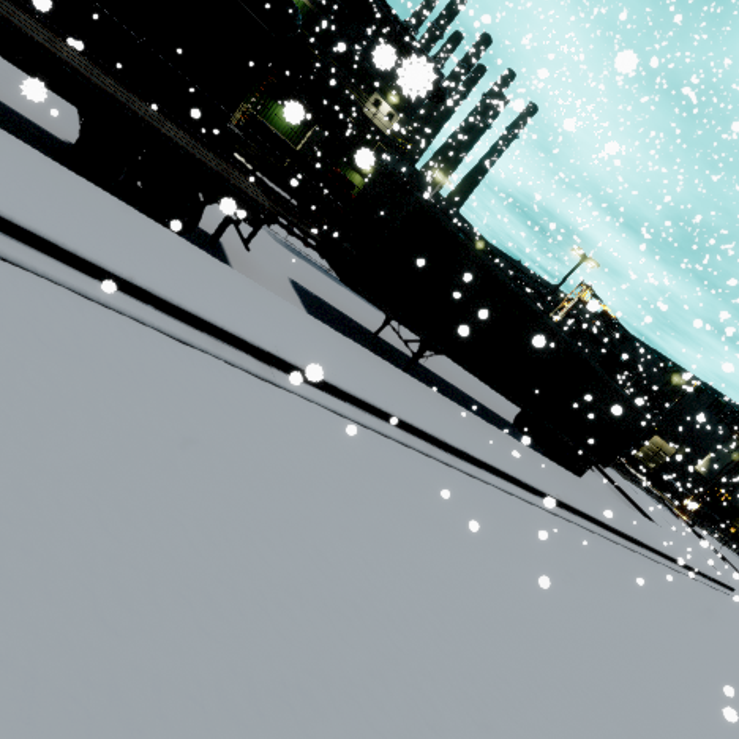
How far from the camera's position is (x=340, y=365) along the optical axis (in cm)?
921

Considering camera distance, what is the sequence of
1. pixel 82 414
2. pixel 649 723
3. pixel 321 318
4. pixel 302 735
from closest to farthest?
pixel 302 735
pixel 82 414
pixel 649 723
pixel 321 318

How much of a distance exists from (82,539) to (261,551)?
144cm

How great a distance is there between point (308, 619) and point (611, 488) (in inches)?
1117

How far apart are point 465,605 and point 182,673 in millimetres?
3773

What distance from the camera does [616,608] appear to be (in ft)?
33.1

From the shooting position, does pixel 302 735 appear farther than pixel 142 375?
No

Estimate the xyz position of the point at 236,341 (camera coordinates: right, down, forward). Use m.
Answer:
(-1.84, -0.41, 7.01)

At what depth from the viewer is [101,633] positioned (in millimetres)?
2919

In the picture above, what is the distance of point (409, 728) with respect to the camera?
13.0ft

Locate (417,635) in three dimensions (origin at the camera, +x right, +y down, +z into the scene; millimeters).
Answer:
(457, 2473, 4913)

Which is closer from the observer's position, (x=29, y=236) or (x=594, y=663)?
(x=29, y=236)

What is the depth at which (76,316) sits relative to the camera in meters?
5.14

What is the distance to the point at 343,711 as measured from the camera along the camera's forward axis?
3.66 meters

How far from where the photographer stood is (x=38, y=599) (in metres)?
2.83

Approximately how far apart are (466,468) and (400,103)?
3893cm

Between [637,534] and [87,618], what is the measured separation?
18.9m

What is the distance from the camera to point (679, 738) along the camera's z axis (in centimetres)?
728

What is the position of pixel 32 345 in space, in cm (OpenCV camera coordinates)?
(-286, -22, 435)

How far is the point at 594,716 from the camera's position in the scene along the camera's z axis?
608cm

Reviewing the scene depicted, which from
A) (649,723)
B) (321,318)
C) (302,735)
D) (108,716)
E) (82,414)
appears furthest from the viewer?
(321,318)

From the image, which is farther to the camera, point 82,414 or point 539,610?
point 539,610

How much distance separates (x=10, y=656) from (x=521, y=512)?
9833 millimetres
